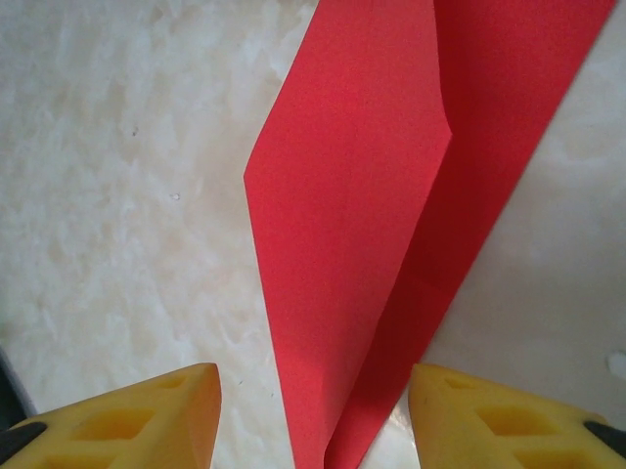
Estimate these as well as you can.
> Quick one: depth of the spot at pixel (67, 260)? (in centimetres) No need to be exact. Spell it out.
twenty-five centimetres
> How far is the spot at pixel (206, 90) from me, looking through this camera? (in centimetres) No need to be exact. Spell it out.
eighteen centimetres
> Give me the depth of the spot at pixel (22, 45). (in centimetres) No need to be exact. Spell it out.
thirty-three centimetres
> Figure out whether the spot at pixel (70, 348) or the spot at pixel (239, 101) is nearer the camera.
the spot at pixel (239, 101)
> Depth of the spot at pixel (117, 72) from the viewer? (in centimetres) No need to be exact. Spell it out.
twenty-three centimetres
